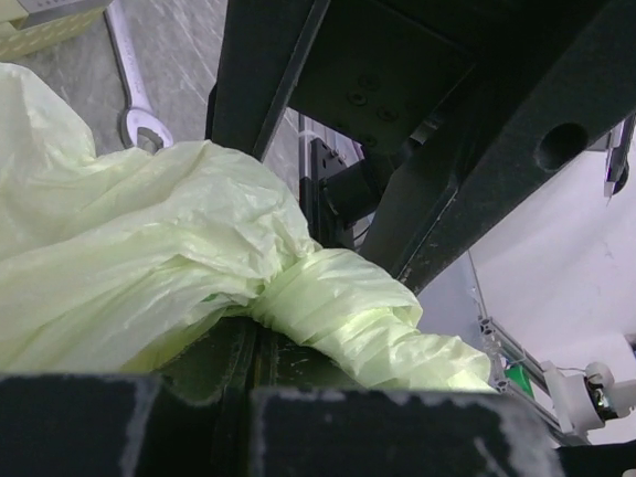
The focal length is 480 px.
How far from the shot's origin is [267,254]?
9.8cm

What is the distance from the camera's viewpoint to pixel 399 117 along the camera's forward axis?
0.139 metres

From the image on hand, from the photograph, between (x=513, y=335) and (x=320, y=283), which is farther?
(x=513, y=335)

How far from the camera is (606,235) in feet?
5.022

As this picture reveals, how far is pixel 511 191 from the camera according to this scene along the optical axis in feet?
0.318

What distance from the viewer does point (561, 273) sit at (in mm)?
1695

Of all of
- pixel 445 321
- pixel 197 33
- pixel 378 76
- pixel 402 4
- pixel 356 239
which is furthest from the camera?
pixel 445 321

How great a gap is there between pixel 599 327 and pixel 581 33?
7.822 ft

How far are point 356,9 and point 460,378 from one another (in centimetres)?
8.6

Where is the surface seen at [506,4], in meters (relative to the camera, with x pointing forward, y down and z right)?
(0.102, -0.049, 0.039)

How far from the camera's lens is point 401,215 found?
0.385ft

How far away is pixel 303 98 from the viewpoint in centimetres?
14.5

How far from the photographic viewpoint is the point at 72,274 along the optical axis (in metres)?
0.093

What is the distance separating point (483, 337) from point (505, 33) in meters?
0.849

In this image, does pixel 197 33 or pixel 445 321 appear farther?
pixel 445 321

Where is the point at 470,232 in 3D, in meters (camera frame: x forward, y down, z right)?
(0.102, -0.001, 0.032)

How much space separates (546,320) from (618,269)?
0.375m

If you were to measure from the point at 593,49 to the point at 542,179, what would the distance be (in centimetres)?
2.4

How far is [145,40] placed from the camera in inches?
17.09

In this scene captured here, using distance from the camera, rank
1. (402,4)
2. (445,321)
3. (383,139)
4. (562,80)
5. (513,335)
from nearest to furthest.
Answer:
1. (562,80)
2. (402,4)
3. (383,139)
4. (445,321)
5. (513,335)

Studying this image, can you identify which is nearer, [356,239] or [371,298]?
[371,298]

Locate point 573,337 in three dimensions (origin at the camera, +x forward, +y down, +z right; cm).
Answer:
(217.8, 43.9, 113.1)
